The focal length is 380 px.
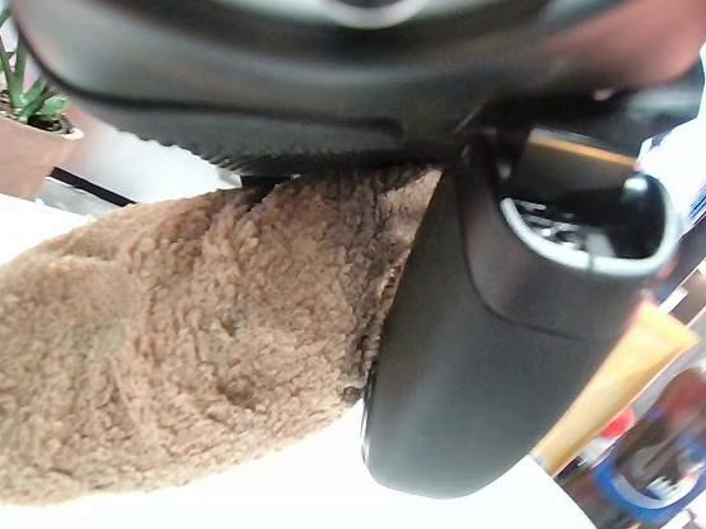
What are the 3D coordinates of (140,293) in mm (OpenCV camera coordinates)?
(-46, 6, 84)

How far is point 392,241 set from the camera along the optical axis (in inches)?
3.56

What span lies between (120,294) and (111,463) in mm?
38

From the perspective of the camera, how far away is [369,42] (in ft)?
0.169

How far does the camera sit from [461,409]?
7.3cm

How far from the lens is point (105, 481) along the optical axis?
0.285 feet

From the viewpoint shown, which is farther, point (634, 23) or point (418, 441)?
point (418, 441)

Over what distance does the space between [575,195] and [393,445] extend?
0.062m

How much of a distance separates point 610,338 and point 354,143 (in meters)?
0.054

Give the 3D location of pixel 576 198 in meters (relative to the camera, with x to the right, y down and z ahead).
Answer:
(0.035, -0.010, 0.060)

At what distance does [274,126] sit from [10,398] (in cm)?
8.5

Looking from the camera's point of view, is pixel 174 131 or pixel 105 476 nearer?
pixel 174 131

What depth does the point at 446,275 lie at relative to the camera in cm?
6.6

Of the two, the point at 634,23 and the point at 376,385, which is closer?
the point at 634,23

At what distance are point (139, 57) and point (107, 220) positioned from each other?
6.2 cm

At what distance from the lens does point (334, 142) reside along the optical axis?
0.063 metres

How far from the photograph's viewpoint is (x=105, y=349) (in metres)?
0.084

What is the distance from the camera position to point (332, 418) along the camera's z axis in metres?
0.090

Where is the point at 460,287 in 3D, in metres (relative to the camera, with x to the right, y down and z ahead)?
(0.018, 0.004, 0.065)

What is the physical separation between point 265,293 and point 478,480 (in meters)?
0.062

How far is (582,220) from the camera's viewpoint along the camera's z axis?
63 mm
